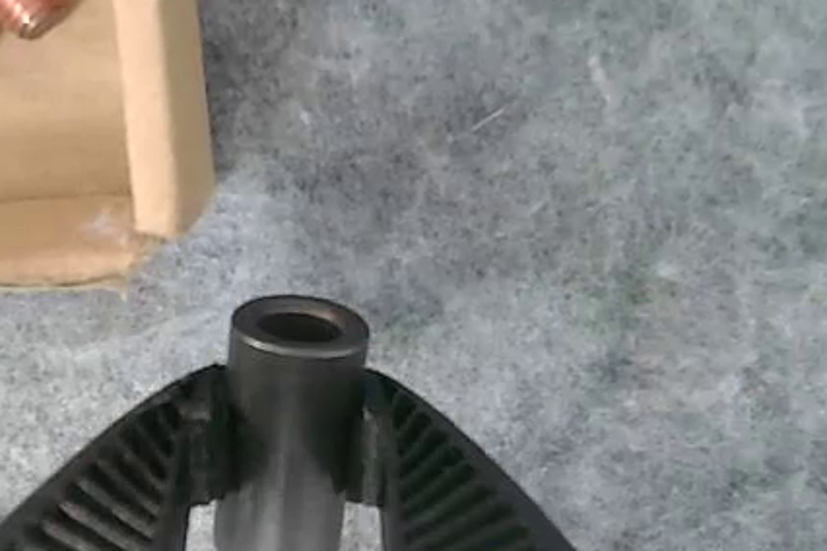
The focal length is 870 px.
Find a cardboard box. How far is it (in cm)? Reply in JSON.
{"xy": [150, 24], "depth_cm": 10.8}
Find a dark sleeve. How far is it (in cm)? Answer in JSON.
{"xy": [292, 431], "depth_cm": 11.6}
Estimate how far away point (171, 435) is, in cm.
11.2
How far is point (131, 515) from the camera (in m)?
0.097
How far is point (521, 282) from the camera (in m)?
0.148
